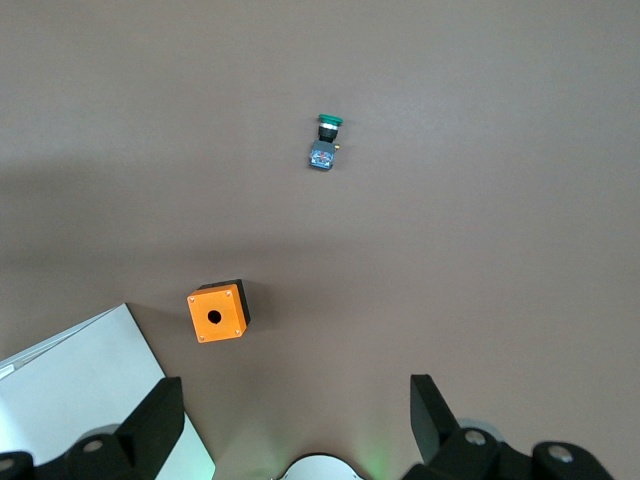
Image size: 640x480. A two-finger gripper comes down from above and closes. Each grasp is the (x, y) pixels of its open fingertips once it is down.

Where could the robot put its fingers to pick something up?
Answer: [[309, 138], [343, 147]]

